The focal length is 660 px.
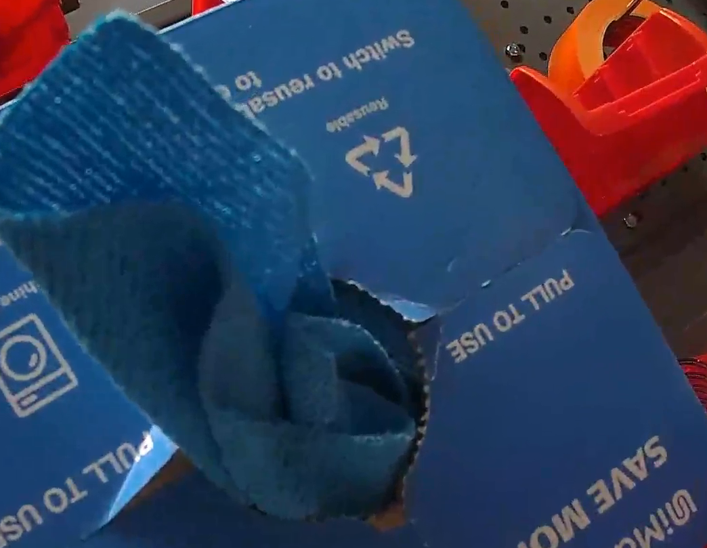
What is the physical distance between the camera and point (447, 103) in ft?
0.560

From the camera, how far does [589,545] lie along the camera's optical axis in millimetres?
150

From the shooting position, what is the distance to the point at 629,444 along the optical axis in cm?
15.9

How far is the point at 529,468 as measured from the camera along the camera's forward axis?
0.495ft

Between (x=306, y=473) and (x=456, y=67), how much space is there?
0.109 metres

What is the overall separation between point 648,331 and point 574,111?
0.490 feet

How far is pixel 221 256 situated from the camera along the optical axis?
0.345ft

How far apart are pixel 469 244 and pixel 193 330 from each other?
79 millimetres

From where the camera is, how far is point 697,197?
50.2 cm

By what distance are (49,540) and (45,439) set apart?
20 mm

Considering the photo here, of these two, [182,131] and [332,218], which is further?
[332,218]

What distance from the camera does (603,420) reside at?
0.159 m

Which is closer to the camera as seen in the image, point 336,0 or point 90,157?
point 90,157

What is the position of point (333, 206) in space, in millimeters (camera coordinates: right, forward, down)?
(-4, 156, -16)

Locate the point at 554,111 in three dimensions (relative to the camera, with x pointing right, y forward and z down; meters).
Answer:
(0.088, 0.298, -0.073)

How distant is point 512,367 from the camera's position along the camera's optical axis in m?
0.157
